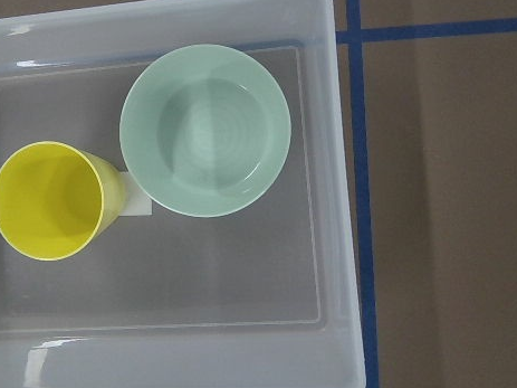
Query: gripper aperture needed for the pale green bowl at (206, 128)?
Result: 0.120 metres
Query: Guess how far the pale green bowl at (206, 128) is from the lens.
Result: 0.402 metres
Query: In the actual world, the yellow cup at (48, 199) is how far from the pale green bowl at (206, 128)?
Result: 0.132 metres
